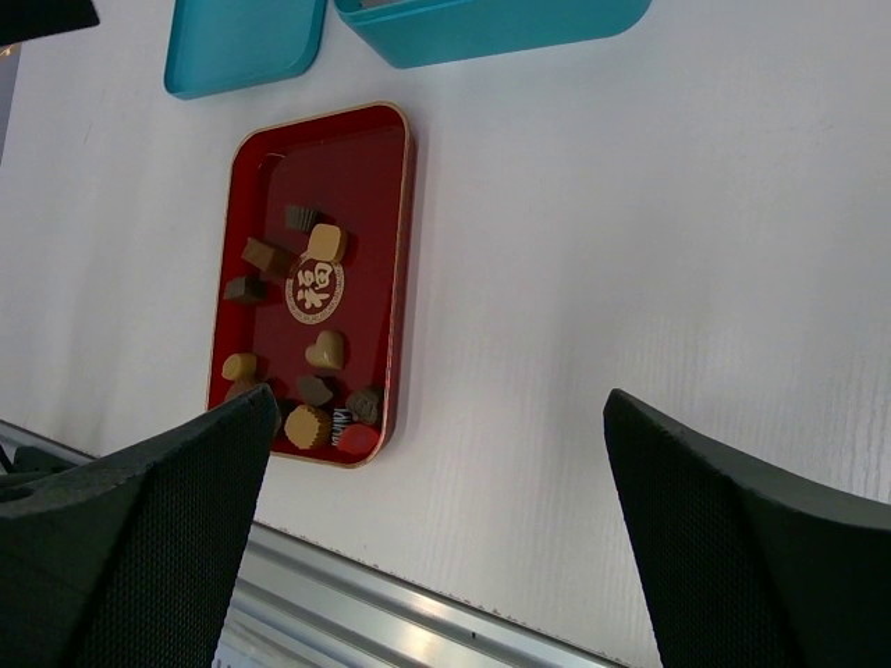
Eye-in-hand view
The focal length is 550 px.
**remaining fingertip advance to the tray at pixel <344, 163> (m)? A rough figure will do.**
Approx. 0.26 metres.

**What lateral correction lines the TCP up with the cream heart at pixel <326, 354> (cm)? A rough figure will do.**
Close to 8 centimetres left.

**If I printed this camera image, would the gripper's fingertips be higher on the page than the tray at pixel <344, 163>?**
No.

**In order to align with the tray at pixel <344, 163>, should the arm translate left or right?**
Left!

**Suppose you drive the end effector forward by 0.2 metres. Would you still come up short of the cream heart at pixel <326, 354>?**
No

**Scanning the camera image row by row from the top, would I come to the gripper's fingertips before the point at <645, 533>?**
Yes.

